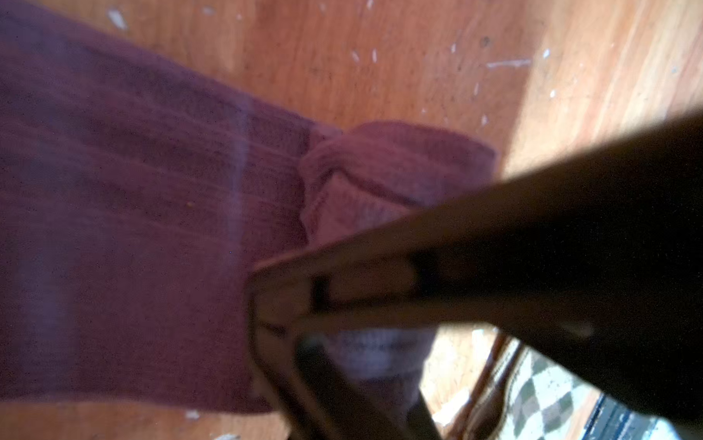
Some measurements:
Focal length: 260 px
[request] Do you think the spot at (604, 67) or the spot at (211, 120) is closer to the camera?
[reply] The spot at (211, 120).
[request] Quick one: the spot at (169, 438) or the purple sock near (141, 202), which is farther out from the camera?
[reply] The spot at (169, 438).
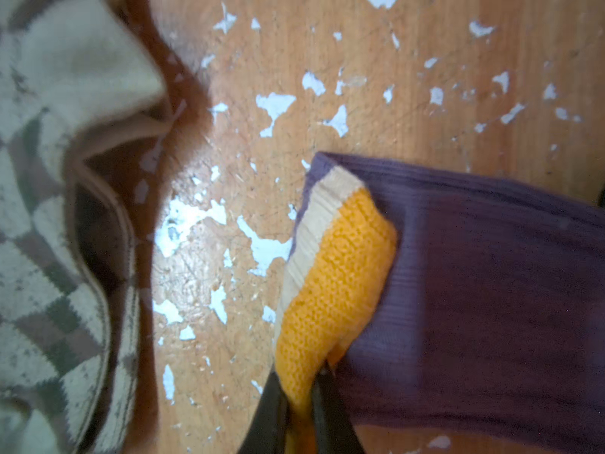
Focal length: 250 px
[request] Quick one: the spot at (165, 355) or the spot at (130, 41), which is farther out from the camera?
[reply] The spot at (165, 355).
